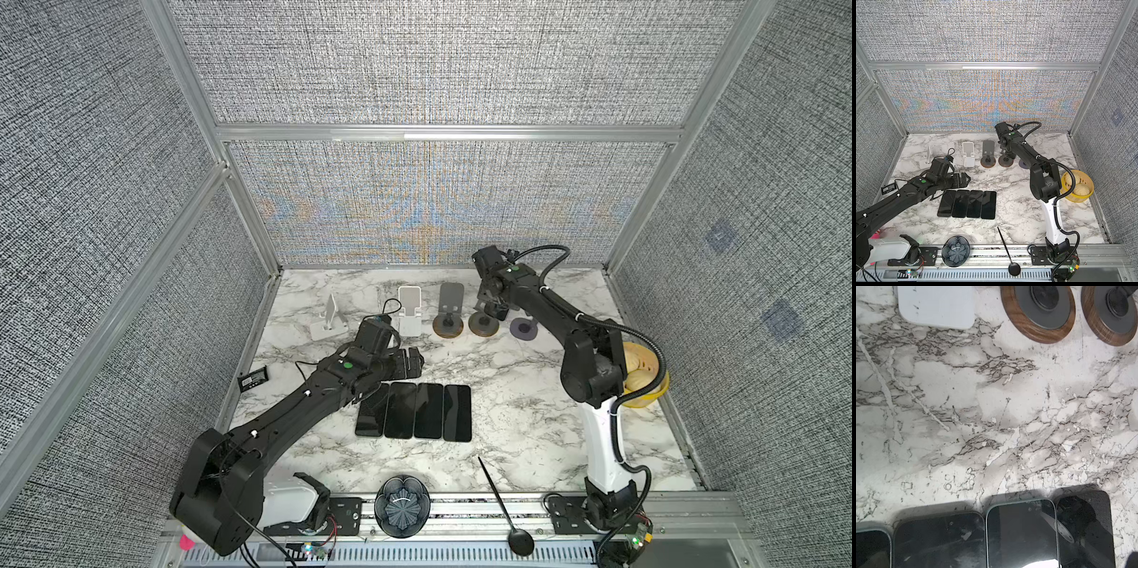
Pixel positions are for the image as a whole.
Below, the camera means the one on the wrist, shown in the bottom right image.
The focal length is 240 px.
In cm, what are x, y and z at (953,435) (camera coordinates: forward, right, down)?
(21.7, -3.8, 0.7)

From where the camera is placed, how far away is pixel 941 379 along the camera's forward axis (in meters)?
0.22

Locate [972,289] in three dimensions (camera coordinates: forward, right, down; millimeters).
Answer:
(243, -23, -128)

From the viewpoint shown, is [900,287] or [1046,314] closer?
[900,287]

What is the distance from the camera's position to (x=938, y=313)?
218 mm

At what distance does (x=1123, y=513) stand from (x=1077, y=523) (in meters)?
0.07

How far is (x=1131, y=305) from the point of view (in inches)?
12.36

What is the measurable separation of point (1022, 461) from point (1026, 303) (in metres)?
0.15

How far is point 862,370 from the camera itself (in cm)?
19.7

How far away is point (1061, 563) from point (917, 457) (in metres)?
0.17

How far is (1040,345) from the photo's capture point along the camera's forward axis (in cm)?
26.5

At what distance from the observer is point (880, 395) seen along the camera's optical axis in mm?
199

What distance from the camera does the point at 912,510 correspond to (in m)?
0.20

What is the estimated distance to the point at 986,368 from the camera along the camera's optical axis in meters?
0.24

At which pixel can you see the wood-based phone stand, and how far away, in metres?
[1108, 309], 0.297 metres

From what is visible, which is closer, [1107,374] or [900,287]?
[900,287]

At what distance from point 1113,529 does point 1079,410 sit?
0.434ft

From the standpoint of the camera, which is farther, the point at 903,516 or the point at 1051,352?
the point at 1051,352
